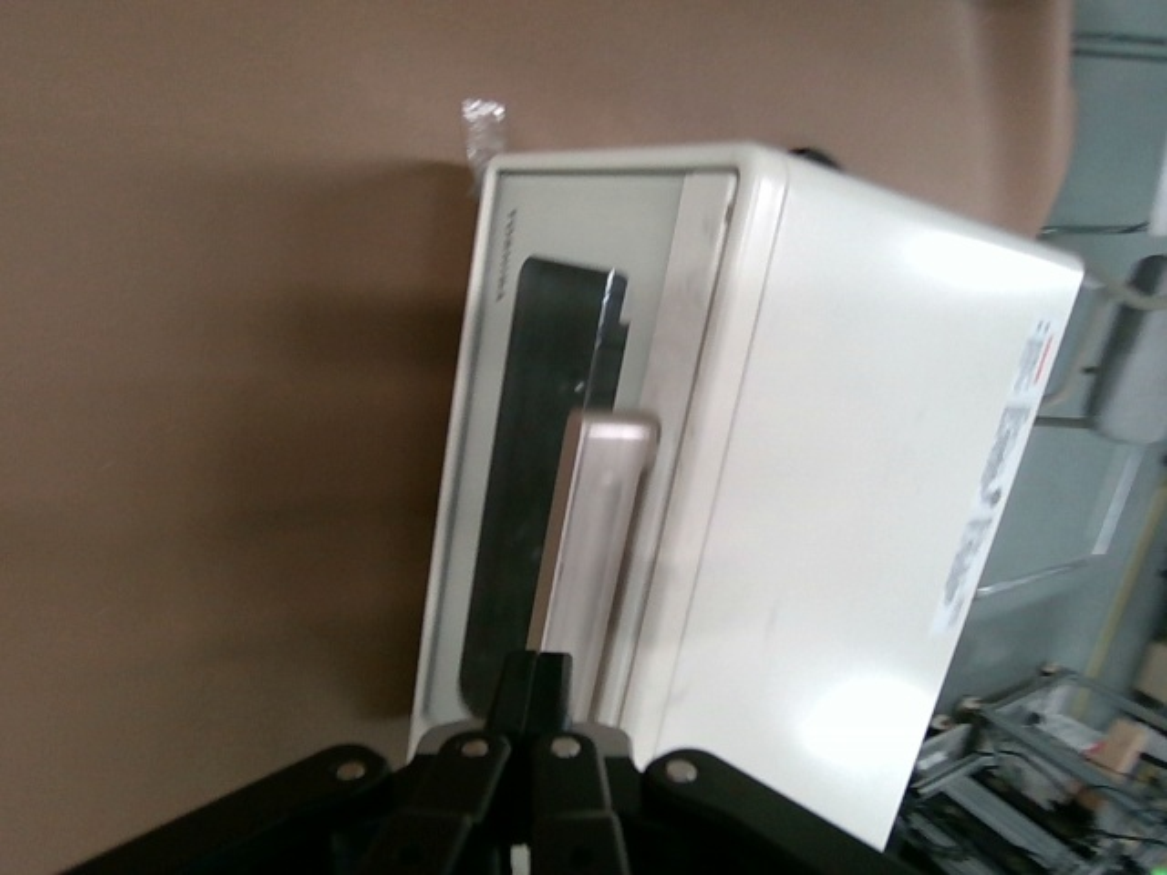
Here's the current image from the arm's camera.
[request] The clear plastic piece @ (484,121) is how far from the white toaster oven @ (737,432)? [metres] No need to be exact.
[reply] 0.23
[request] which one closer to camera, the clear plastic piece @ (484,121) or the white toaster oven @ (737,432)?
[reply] white toaster oven
